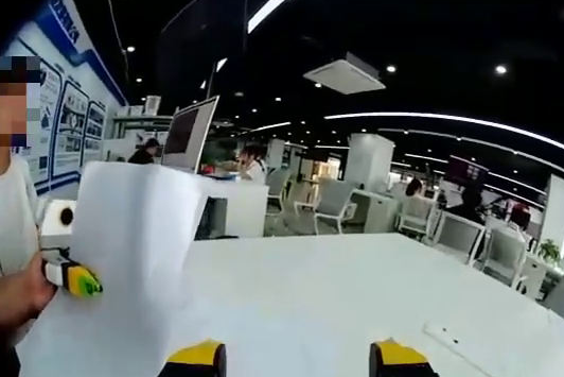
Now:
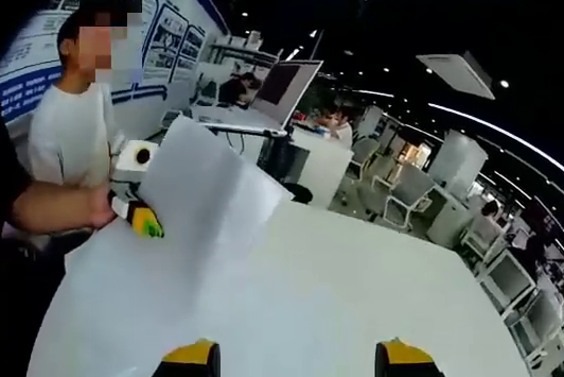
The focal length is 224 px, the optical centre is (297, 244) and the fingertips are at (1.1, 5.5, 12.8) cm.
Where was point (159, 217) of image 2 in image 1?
[94, 273]
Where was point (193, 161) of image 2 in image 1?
[112, 203]
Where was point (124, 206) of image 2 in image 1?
[57, 271]
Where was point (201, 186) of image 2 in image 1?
[126, 227]
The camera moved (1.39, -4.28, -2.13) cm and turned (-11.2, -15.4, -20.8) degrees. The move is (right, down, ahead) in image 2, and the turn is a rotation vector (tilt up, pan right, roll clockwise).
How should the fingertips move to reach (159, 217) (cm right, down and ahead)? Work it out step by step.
Same point in image 1: (94, 273)
Lens distortion: too large to triangulate
Depth by eye ≈ 22.7 cm
Right of the camera ≈ -16.3 cm
Down from the camera ≈ -3.3 cm
Offset = (right, down, depth) - fingertips = (-16.3, -3.3, 22.7) - (1.1, 5.5, 12.8) = (-17.4, -8.8, 9.9) cm
Between the fingers? no
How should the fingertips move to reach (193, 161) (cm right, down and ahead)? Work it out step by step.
Same point in image 1: (112, 203)
Lens distortion: too large to triangulate
Depth by eye ≈ 20.2 cm
Right of the camera ≈ -10.7 cm
Down from the camera ≈ -8.6 cm
Offset = (right, down, depth) - fingertips = (-10.7, -8.6, 20.2) - (1.1, 5.5, 12.8) = (-11.8, -14.1, 7.4) cm
Between the fingers? no
